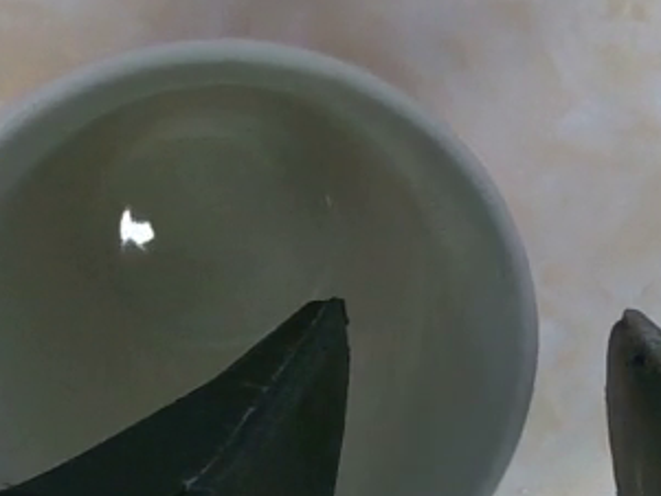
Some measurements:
The estimated depth of the spot at (646, 422) from the camera is 0.11m.
The estimated depth of the spot at (143, 312) from the camera is 0.21m.
The estimated depth of the spot at (541, 268) from the camera is 0.23m.
The estimated depth of the spot at (119, 369) from the camera is 0.19m.
